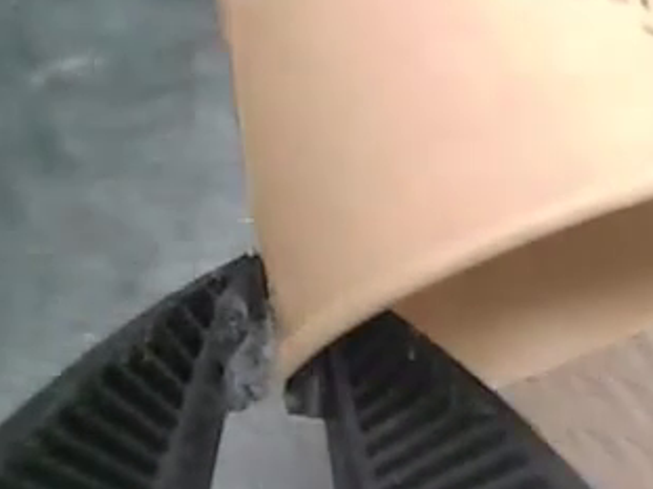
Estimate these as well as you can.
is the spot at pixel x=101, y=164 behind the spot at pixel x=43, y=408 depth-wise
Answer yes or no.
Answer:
yes
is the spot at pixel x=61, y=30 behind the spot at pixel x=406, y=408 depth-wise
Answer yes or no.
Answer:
yes
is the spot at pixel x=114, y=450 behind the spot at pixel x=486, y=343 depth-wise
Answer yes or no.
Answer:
no
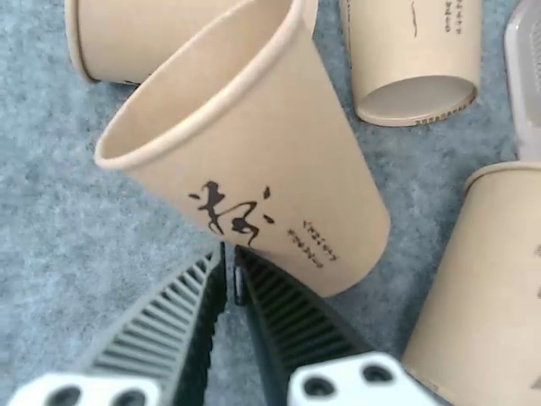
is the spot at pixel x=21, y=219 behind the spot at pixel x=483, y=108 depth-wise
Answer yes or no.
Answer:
no
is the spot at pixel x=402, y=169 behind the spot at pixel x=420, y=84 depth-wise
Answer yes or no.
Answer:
yes
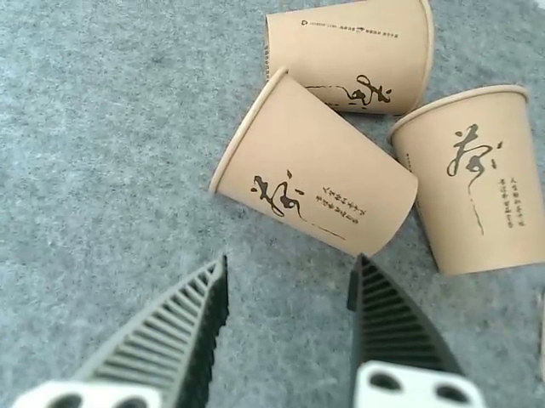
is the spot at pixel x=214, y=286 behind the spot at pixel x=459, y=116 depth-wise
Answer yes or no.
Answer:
no
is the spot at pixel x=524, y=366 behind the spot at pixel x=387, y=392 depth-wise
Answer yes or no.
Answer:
yes
